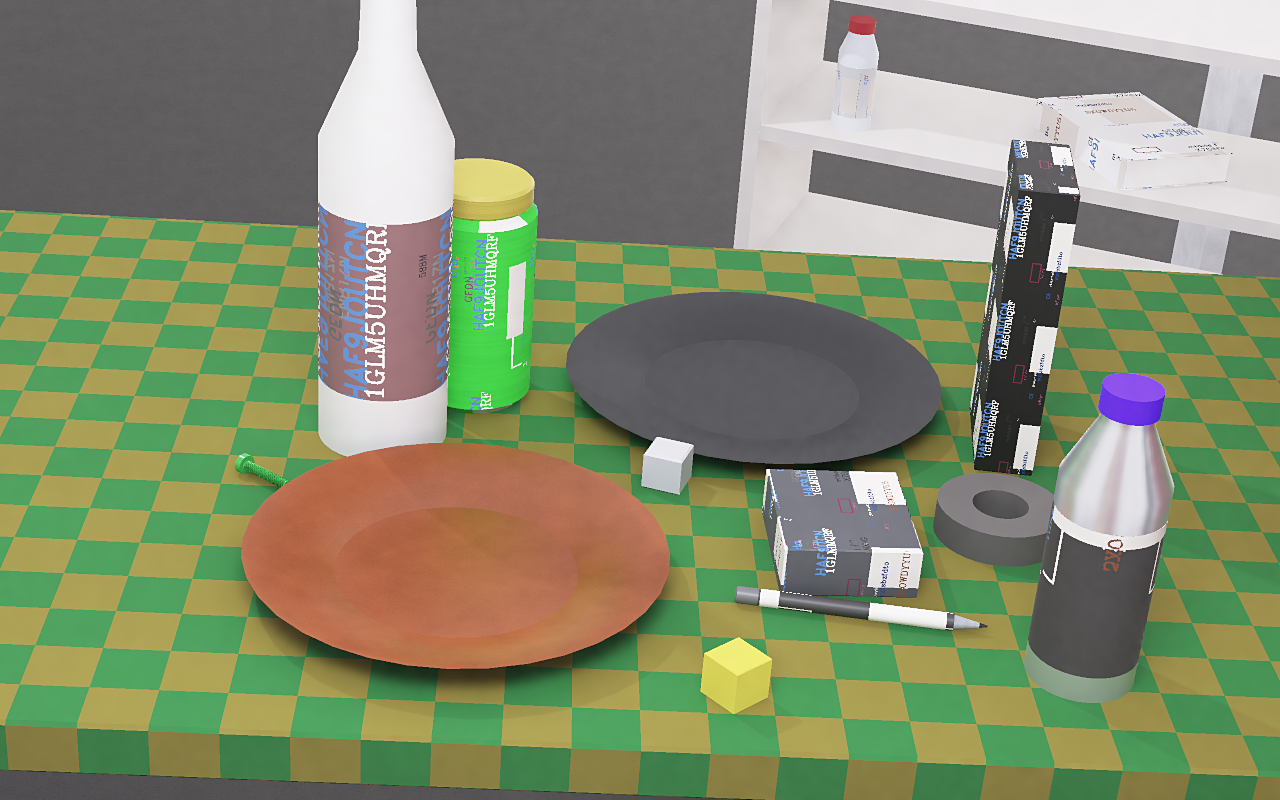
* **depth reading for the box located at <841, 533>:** 1.162 meters.
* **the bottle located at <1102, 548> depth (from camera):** 1.047 meters.
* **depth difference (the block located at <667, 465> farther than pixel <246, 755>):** 0.211 meters.
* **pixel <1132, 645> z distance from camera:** 1.080 meters.
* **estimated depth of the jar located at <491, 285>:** 1.271 meters.
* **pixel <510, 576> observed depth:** 1.149 meters.
